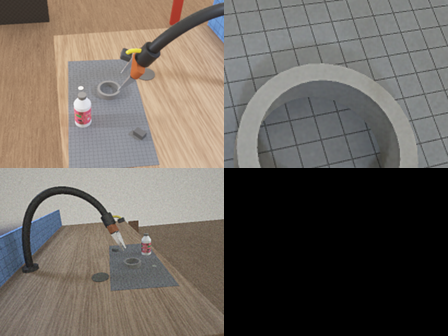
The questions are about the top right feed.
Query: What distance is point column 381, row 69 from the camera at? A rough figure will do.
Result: ~276 mm
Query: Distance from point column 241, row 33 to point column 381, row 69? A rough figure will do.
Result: ~91 mm
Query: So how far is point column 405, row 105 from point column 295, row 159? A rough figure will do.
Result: ~79 mm
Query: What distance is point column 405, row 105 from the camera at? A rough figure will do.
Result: ~271 mm
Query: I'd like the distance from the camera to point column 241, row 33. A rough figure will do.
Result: ~257 mm
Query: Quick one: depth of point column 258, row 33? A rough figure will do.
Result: ~261 mm
